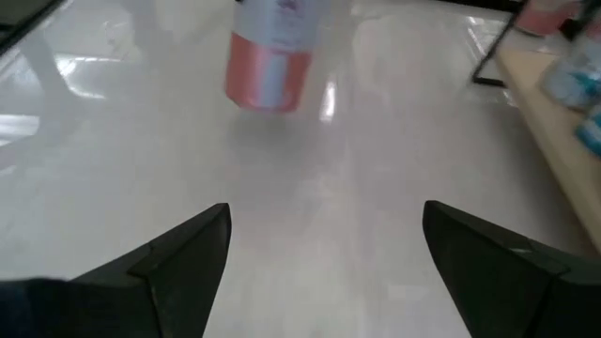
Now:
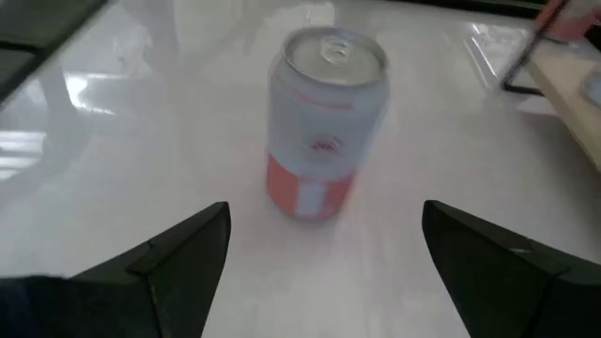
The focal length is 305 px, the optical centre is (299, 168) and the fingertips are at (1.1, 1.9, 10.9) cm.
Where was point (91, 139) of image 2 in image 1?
[80, 124]
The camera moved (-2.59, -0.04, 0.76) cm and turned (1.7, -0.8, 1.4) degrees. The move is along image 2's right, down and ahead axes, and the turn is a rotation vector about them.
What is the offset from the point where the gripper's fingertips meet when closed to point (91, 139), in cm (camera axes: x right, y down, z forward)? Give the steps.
Same point in image 1: (80, 124)
Lens distortion: small
With the camera's turn undone = (80, 124) rotated by (-1.7, 0.8, -1.4) degrees = (86, 139)
Parallax in x = 86 - 91 = -5 px, too small to triangulate
Estimated depth ≈ 25.8 cm
Right of the camera = (x - centre x) · depth / focal length = (91 - 299) · 25.8 / 305 = -17.6 cm
Down from the camera = (y - centre y) · depth / focal length = (139 - 168) · 25.8 / 305 = -2.5 cm
From the fingertips = (right, down, depth) - fingertips = (-17.6, -2.5, 25.8) - (1.1, 1.9, 10.9) = (-18.7, -4.4, 14.9) cm
If I closed now, would that point be between the fingertips? no
